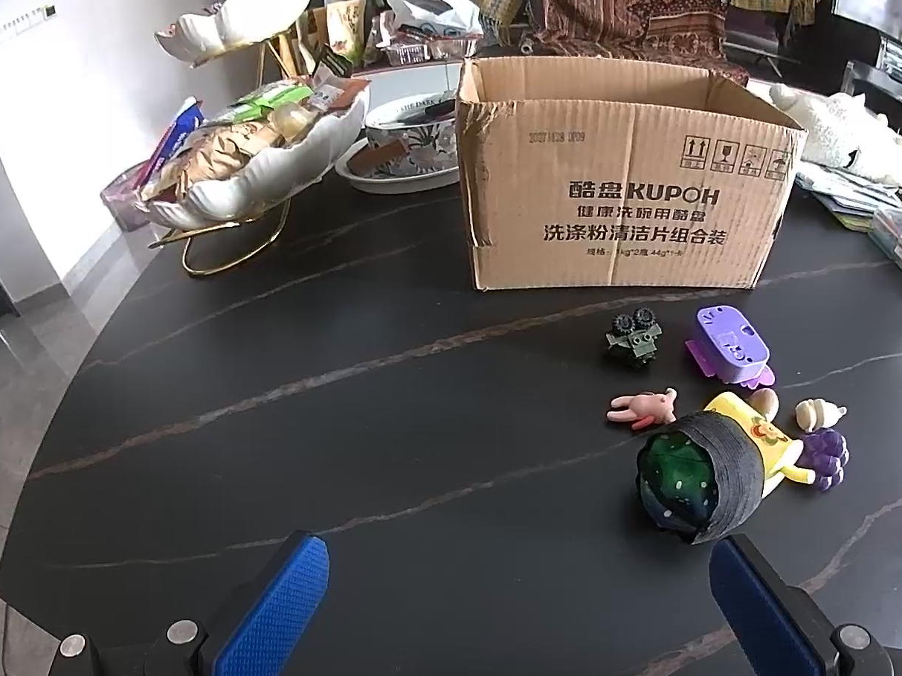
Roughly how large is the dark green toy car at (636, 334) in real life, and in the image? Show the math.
Actual span ≈ 4.0 cm
Opposite edges: (622, 363), (649, 308)
Apparent span = sqrt((649 - 622)^2 + (363 - 308)^2) = 61 px
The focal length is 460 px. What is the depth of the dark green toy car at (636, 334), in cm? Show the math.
Depth = focal length * actual span / apparent span = 460 * 4.0 / 61 = 30.2 cm
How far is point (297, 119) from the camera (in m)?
0.347
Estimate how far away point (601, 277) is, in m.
0.337
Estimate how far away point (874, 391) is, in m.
0.280
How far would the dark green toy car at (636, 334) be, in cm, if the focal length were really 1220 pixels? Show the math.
Depth = focal length * actual span / apparent span = 1220 * 4.0 / 61 = 80.0 cm
